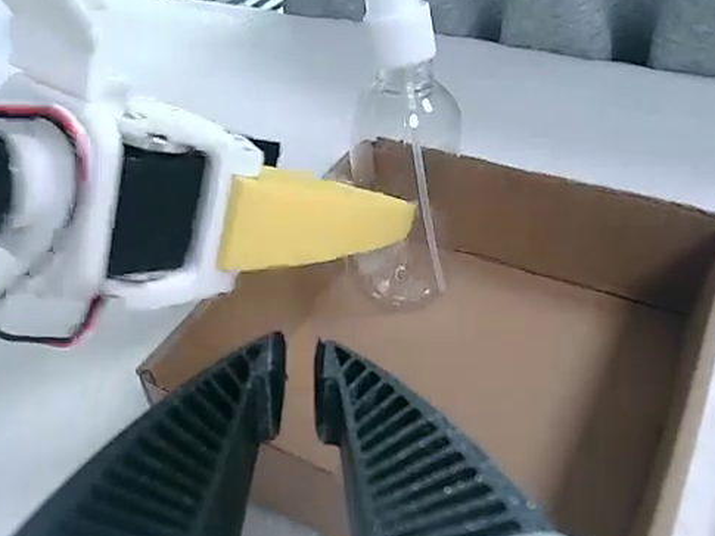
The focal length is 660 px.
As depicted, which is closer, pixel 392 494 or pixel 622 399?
pixel 392 494

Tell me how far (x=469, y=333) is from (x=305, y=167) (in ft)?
0.591

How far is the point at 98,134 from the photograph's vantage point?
142mm

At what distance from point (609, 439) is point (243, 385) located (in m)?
0.184

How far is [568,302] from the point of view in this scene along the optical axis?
0.314 m

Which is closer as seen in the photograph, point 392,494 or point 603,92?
point 392,494

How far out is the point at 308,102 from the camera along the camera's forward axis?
50.4 centimetres

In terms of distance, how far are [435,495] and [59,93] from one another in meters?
0.121

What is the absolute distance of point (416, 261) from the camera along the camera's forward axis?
29.2 centimetres

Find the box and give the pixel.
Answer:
[681, 349]

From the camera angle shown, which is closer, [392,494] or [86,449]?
[392,494]

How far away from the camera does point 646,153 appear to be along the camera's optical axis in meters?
0.417

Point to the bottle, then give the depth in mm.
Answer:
[398,158], 251 mm

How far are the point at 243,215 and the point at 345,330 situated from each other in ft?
0.469

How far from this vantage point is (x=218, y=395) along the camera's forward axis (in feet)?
0.379

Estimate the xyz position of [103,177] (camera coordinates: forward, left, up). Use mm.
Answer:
(145, 56, 20)

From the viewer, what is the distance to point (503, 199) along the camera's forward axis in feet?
0.991

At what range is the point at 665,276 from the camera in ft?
0.959

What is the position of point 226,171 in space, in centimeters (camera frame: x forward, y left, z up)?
(16.3, 3.2, 2.4)
